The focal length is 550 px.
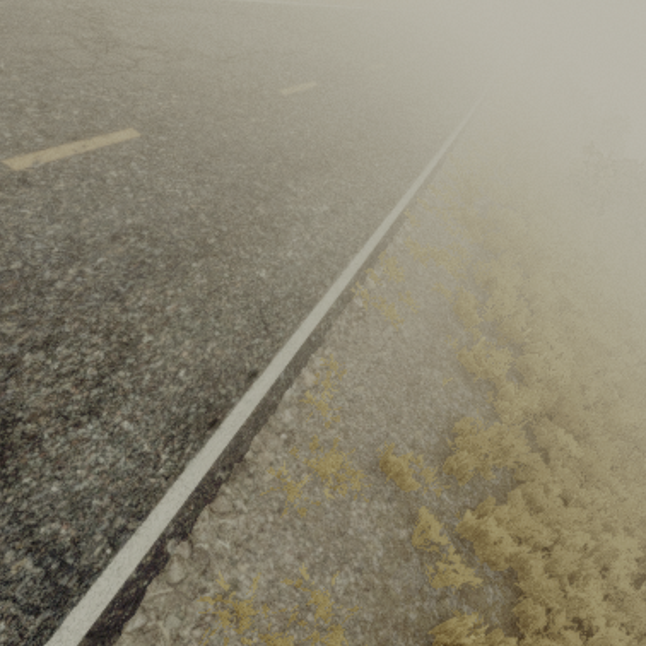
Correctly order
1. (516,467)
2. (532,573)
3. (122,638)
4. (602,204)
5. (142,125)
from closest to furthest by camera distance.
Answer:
(122,638), (532,573), (516,467), (142,125), (602,204)

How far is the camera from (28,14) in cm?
944

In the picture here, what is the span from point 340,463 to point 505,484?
286cm

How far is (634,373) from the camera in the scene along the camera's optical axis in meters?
13.0

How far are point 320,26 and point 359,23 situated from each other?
537 centimetres

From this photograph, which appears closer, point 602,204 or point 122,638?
point 122,638

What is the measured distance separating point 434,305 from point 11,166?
6583 mm

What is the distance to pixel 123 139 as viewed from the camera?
26.8 ft

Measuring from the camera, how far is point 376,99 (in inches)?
653

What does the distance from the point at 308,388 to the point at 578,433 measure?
559cm

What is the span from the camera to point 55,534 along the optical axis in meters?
4.31

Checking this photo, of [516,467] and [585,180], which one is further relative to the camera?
[585,180]

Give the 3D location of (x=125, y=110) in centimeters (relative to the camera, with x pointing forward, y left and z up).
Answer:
(875, 283, 315)

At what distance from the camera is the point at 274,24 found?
16.4 metres

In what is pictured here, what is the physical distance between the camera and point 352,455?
21.2 feet

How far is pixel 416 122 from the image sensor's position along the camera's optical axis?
17469mm

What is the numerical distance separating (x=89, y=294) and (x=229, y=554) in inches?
115

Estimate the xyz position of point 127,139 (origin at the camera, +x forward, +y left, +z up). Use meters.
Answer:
(8.22, 2.63, 2.56)

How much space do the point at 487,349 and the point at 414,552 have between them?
4.99 m

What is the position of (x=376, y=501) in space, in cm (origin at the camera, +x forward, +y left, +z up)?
(613, -65, -202)

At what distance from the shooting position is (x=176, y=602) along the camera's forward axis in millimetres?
4499

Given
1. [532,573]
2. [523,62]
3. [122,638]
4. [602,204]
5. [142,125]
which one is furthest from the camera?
[523,62]

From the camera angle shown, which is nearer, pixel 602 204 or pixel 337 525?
pixel 337 525
